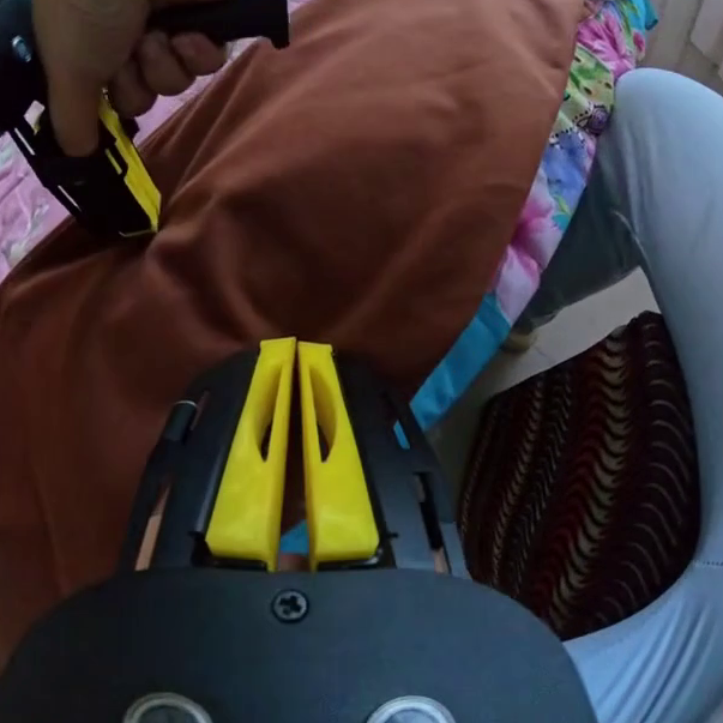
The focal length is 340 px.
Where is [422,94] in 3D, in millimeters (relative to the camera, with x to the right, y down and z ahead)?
(44, -161, 166)

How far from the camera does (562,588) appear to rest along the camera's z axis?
22.7 cm

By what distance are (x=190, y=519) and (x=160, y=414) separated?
10.0 centimetres

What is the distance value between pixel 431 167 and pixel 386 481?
6.00 inches

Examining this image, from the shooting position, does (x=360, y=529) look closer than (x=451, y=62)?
Yes

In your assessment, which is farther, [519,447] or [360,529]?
[519,447]

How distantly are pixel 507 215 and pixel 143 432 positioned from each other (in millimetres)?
208

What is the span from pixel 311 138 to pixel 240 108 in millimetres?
89

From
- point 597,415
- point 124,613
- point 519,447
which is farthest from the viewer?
point 519,447

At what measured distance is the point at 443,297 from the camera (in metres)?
0.147

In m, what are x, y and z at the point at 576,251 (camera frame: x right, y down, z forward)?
(0.274, -0.131, 0.368)

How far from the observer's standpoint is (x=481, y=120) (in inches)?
6.34

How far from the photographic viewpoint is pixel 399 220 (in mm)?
153

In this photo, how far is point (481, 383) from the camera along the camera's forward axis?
0.653m

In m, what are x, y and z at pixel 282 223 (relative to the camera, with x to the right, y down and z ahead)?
(-0.037, -0.067, 0.152)

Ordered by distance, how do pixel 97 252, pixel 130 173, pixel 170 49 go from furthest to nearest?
pixel 97 252 > pixel 130 173 > pixel 170 49

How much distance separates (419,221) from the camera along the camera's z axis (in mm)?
153

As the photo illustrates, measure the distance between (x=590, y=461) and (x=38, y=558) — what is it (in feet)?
1.382

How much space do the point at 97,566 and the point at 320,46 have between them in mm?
386

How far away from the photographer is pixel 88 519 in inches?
4.98

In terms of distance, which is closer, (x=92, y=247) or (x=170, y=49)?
(x=170, y=49)

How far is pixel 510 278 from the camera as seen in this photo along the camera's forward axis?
220 millimetres

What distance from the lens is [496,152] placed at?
0.157m
